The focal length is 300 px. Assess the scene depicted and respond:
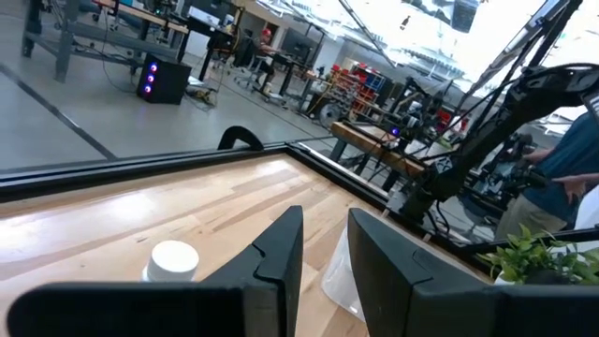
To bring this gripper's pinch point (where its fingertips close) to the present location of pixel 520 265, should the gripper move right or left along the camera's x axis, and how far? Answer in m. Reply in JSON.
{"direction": "right", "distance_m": 0.387}

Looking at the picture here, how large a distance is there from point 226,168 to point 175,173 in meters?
0.126

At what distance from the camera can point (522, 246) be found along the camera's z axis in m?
0.571

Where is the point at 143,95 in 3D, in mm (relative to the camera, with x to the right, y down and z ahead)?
(-1681, -808, 3209)

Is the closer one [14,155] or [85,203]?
[85,203]

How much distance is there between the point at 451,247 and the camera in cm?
73.2

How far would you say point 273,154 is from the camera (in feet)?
2.711

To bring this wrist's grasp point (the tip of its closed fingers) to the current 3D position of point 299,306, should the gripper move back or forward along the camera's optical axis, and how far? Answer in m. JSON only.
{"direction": "forward", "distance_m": 0.250}

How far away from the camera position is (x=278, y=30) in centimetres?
481.4

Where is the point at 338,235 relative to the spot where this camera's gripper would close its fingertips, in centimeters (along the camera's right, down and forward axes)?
(5.8, 10.1, 45.5)

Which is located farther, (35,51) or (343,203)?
(35,51)

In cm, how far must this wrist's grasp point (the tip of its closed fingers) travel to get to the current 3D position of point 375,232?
2.8

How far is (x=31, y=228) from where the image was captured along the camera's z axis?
0.303 m

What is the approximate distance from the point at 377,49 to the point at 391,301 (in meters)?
5.050

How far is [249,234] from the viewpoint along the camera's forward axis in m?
0.450

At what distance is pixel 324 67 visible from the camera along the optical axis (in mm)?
4865

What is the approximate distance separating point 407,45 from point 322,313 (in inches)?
190.03

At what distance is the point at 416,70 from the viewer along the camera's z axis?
4500 millimetres

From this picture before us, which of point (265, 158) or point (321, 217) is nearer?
point (321, 217)

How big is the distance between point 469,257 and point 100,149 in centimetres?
231.1

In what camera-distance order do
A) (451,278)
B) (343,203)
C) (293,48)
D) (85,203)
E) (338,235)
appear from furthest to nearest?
(293,48), (343,203), (338,235), (85,203), (451,278)

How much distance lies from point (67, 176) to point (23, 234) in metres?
0.091

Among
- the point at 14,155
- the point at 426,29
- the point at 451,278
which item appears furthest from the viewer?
the point at 426,29

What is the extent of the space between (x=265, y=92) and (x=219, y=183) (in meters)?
4.424

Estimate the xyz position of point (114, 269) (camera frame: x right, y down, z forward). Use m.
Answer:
(-0.188, 0.099, 0.302)

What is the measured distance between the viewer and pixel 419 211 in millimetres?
748

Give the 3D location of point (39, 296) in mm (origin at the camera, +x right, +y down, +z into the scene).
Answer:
(-30, 14, 34)
